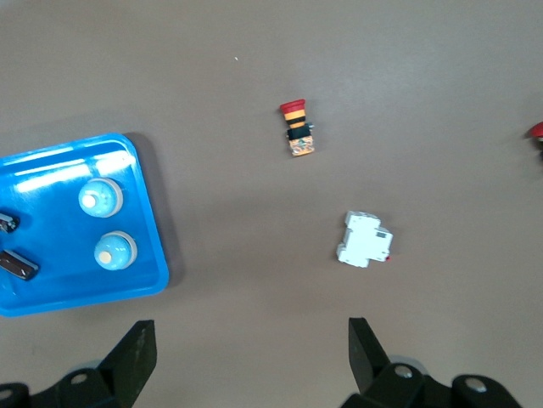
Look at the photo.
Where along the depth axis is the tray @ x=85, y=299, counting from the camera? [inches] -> Roughly 21.7 in.
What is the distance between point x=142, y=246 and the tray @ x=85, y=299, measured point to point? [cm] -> I'd say 13.2 cm.
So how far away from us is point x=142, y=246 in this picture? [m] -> It's about 0.554 m away.
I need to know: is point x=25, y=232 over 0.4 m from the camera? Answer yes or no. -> yes
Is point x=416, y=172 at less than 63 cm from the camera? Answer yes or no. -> yes
